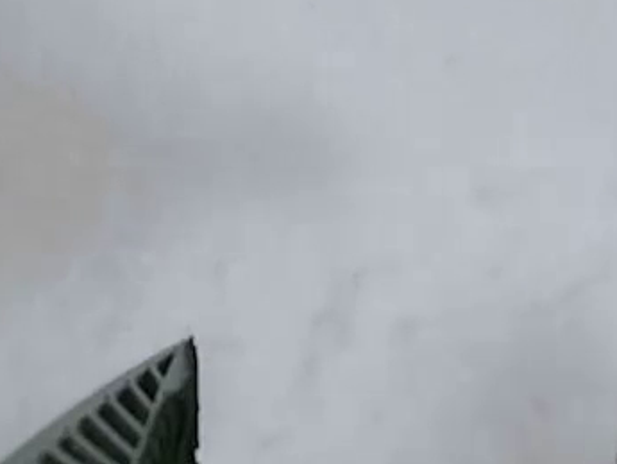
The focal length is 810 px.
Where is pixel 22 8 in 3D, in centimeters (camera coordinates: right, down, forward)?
(-5.8, -4.6, 16.1)

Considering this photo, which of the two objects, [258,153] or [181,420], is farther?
[258,153]

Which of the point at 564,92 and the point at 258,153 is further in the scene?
the point at 564,92

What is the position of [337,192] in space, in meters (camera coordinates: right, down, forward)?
(0.006, -0.008, 0.176)

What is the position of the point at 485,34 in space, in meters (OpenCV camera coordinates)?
(0.040, -0.045, 0.189)

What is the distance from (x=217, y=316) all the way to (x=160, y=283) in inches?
0.54

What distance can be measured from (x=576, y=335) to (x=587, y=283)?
12 millimetres

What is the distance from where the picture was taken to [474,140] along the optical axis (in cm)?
18.6

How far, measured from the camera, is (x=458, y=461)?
7.06 inches

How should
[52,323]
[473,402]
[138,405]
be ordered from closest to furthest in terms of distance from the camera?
[138,405] < [52,323] < [473,402]

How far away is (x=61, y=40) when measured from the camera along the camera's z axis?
162 mm

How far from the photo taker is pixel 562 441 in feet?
0.613

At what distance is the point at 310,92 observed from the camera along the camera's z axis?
6.93 inches

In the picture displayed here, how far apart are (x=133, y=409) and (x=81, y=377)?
54 mm

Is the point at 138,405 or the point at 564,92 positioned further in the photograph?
the point at 564,92

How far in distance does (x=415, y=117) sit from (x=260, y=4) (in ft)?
0.138

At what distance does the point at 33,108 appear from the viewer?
0.160 m

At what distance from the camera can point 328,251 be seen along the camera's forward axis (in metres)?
0.175

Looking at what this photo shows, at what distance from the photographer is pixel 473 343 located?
0.599 ft

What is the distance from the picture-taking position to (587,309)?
191mm

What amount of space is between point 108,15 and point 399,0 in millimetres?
65

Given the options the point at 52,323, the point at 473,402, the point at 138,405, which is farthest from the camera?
the point at 473,402

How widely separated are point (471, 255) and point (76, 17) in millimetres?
99
